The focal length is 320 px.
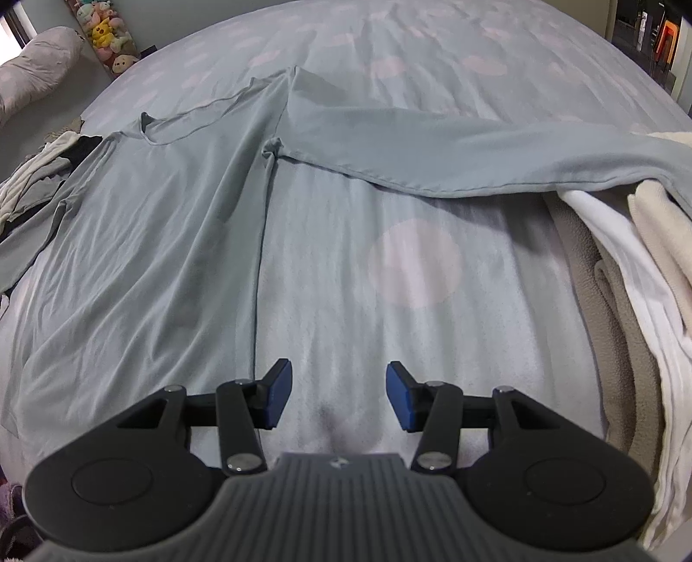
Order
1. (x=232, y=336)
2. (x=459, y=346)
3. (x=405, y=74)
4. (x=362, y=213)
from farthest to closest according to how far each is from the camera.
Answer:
(x=405, y=74) > (x=362, y=213) > (x=232, y=336) > (x=459, y=346)

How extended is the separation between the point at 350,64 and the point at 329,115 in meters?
0.185

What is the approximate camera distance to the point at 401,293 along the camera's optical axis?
227 mm

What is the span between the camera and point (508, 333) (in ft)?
0.642

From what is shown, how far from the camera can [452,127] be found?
0.276m

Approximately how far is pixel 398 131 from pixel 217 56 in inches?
23.60

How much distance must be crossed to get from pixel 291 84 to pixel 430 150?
0.227 m

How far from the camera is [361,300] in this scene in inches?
9.10

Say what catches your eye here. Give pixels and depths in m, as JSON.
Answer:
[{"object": "shirt", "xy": [143, 242], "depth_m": 0.300}, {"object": "bed", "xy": [415, 260], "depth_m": 0.236}]

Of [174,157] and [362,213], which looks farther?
[174,157]

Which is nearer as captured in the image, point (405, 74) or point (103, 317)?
point (103, 317)

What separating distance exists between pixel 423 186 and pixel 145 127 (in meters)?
0.501

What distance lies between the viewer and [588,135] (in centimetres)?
17.9

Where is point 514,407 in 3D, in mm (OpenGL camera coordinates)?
(49, -33, -78)

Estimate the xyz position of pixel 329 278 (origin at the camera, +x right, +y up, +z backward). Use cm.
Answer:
(-0.8, 1.1, -24.3)

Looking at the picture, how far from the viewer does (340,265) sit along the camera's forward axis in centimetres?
24.6

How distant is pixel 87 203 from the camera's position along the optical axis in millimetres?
391

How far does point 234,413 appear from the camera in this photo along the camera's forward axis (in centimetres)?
7.6
